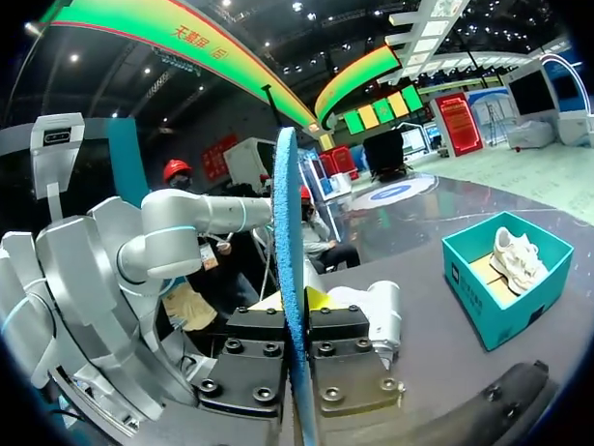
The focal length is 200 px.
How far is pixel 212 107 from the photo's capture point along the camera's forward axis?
262.15 inches

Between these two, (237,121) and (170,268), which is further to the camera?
(237,121)

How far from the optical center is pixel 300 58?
5465mm

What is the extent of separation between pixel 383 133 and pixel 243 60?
519.5 centimetres

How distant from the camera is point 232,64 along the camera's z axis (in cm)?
445.3

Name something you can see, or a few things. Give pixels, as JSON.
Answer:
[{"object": "insole", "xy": [286, 243]}]

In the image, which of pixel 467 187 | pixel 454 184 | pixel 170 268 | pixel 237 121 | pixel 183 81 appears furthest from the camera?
pixel 237 121

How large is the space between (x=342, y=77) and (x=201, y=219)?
775.9 cm

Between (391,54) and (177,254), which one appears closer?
(177,254)

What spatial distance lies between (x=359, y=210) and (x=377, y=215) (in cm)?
90.0

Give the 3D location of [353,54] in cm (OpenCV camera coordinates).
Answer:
(214.0, -625.6, 551.9)

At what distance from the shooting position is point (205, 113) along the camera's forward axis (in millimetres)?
6668

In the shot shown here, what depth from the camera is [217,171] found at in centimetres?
702.9

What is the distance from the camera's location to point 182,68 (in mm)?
3929

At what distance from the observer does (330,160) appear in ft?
25.262

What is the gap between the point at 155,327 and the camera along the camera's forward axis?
0.533 metres

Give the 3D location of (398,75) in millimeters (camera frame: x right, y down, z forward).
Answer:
(4029, -5754, 5804)

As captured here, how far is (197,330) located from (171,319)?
0.755m
